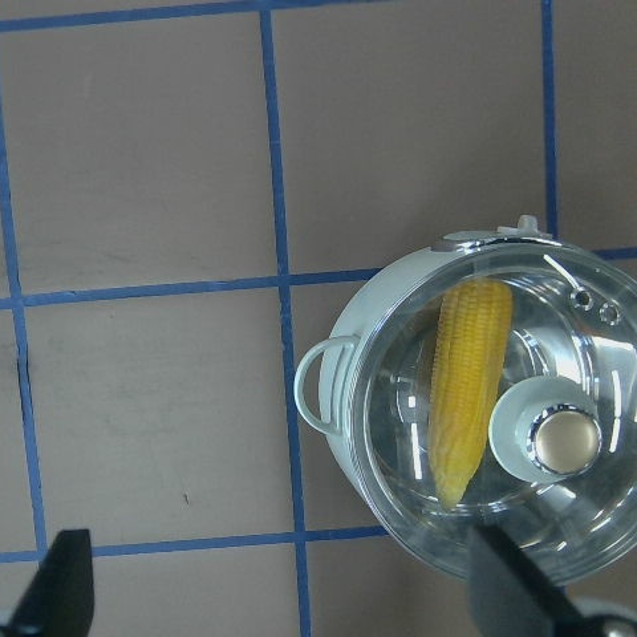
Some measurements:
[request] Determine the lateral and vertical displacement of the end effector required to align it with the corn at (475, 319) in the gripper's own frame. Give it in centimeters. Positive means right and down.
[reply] [17, -3]
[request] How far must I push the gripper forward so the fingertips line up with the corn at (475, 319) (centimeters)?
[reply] 30
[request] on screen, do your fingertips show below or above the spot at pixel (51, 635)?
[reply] above
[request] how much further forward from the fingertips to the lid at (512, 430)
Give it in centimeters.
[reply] 22
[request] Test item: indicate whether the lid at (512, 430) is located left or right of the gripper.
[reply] right
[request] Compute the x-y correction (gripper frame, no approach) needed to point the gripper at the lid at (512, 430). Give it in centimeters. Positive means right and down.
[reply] [17, 4]
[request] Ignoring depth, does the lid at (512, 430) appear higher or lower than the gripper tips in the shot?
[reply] higher
